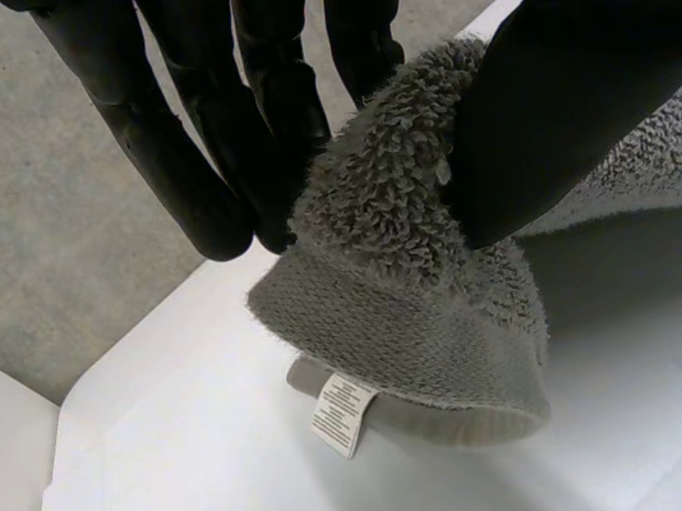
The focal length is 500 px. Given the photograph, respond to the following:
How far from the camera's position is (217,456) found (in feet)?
1.179

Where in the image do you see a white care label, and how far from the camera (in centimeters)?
(344, 411), 30.2 centimeters

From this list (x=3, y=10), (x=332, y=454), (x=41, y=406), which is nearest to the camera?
(x=332, y=454)

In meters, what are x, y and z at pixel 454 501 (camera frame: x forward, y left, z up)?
(0.236, -0.054, -0.117)

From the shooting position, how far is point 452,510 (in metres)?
0.233

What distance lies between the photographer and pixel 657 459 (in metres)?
0.199

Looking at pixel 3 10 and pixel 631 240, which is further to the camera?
pixel 3 10

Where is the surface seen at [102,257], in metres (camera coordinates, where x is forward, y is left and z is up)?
(0.605, 0.288, -0.002)

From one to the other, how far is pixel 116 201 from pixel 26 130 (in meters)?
0.116

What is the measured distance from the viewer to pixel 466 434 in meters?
0.256

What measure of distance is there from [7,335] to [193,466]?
1.193ft

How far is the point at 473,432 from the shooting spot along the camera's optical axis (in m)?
0.254

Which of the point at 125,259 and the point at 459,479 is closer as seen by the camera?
the point at 459,479

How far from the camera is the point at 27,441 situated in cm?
51.6

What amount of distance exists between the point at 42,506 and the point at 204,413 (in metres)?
0.197

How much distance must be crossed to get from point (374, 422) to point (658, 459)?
0.146 metres

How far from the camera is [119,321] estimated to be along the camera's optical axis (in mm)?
635

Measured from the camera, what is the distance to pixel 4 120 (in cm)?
52.4
